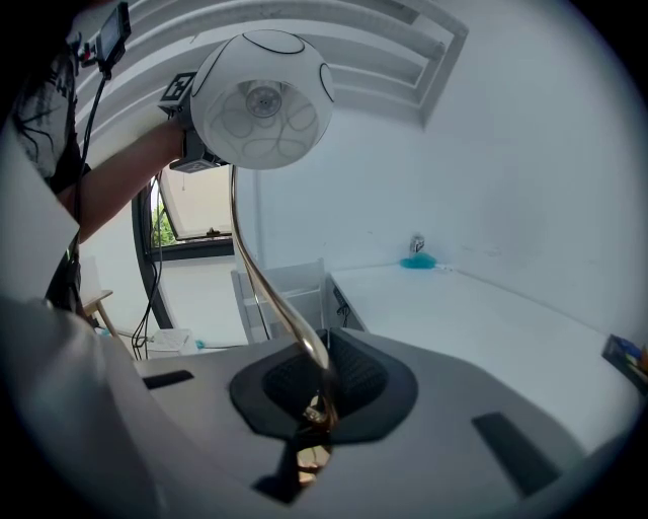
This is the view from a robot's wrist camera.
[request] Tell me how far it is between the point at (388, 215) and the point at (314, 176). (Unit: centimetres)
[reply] 41.2
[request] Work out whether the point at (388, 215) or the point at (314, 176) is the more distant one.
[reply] point at (388, 215)
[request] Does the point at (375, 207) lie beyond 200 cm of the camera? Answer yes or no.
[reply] no
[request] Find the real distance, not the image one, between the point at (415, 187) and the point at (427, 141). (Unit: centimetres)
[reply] 30.8
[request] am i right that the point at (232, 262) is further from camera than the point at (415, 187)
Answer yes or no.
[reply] yes
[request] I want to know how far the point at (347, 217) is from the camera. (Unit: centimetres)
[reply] 70.7
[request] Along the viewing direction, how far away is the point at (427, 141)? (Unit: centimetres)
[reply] 66.4
